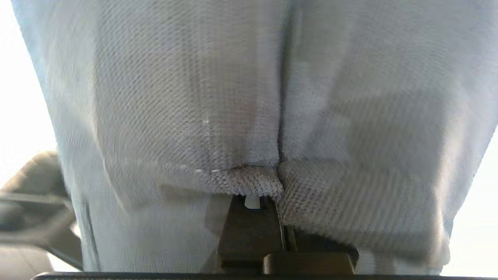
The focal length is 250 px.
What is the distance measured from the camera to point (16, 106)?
1.473ft
